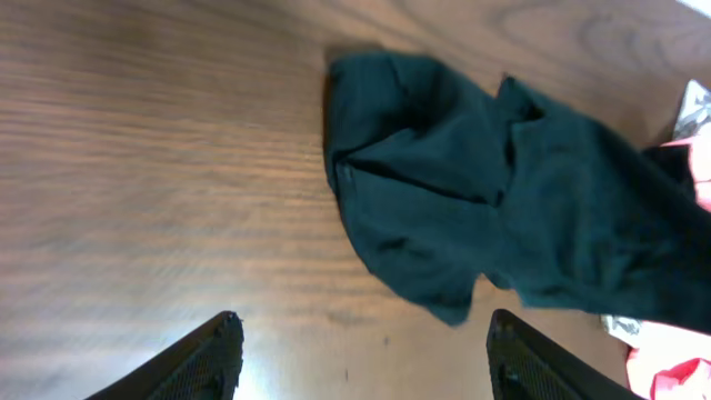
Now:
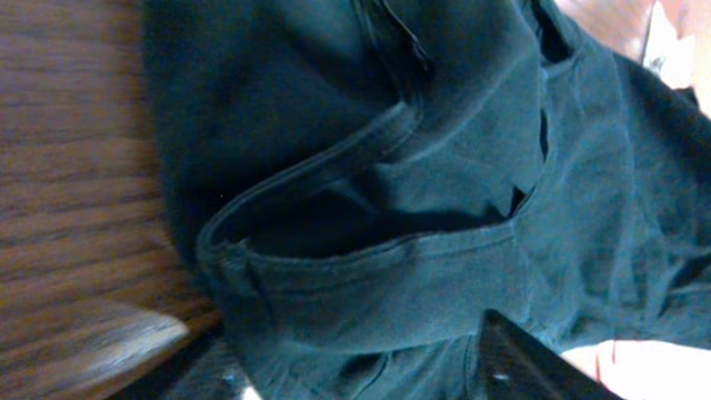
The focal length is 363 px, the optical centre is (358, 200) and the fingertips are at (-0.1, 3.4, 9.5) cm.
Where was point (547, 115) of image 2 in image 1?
[516, 148]
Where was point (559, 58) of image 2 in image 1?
[531, 118]
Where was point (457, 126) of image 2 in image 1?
[432, 137]
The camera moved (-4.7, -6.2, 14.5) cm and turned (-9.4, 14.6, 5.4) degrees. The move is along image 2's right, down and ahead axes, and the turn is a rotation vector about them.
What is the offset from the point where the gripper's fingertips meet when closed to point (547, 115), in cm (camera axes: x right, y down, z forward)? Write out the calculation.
Same point in image 1: (516, 148)
Lens distortion: small
Without the rotation = (516, 148) rotated by (9.4, -14.6, -5.4) degrees = (411, 81)
Shift in x = 411 − 547 = -136 px
Pixels from centre = 411 − 358 = 53 px
Depth = (focal length × move right − pixels from centre × move ahead) / shift = (363 × (-4.7) − 53 × 14.5) / (-136) = (-1706.1 − 768.5) / (-136) = -2474.6 / (-136) = 18.2 cm
Right of the camera ≈ 9.6 cm
Down from the camera ≈ -4.4 cm
Offset = (right, down, depth) − fingertips = (9.6, -4.4, 18.2) − (-0.1, 3.4, 9.5) = (9.7, -7.8, 8.7) cm
Between the fingers? no
